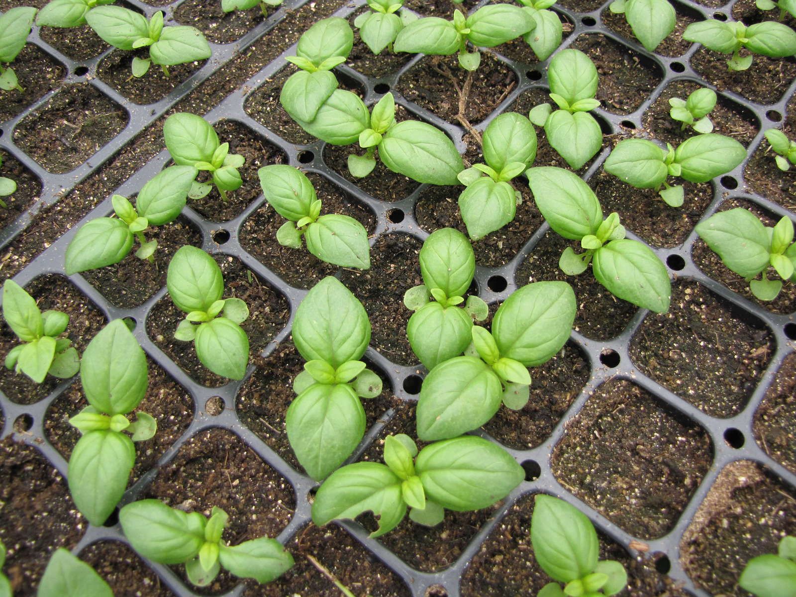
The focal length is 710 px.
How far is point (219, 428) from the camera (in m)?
0.226
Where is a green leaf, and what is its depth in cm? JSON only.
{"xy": [467, 473], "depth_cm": 19.3}
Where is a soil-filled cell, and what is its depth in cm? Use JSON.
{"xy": [632, 457], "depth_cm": 22.5}
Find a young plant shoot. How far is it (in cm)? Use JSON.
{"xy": [419, 482], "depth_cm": 19.9}
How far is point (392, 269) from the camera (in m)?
0.251
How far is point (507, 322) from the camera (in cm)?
21.3
